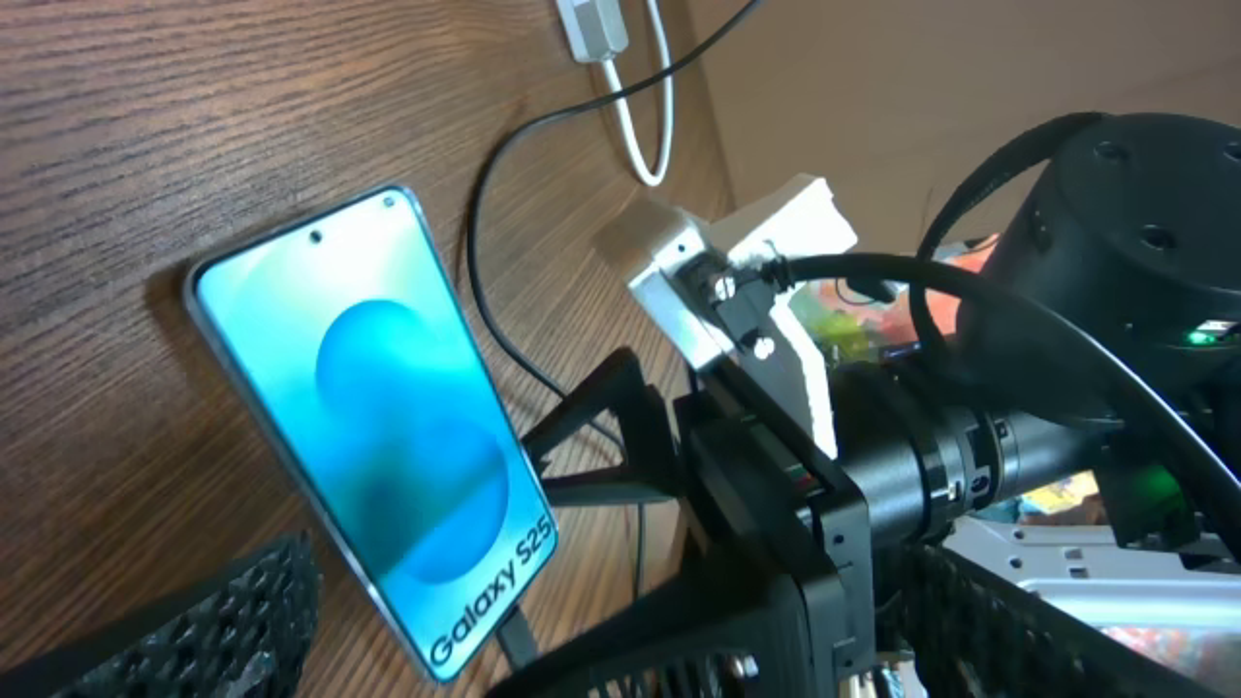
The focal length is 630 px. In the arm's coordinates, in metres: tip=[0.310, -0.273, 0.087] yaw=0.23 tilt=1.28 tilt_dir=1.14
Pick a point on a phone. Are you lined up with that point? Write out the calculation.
Phone: at (324, 311)
Spot straight below the gripper: (187, 580)
Error right in the picture ≈ 0.011 m
Error up in the picture ≈ 0.069 m
Picture right, in the arm's axes = (cos(yaw), sin(yaw)) = (cos(0.23), sin(0.23)) = (0.974, 0.228)
Picture up, in the arm's axes = (-sin(yaw), cos(yaw)) = (-0.228, 0.974)
Move = error right × picture right + error up × picture up = 0.011 × (0.974, 0.228) + 0.069 × (-0.228, 0.974) = (-0.005, 0.070) m
New position = tip + move = (0.310, -0.273) + (-0.005, 0.070) = (0.305, -0.203) m
Length of the move = √((-0.005)² + 0.070²) = 0.070 m
Lined up (within 0.02 m)? 0.070 ≥ 0.02, so no
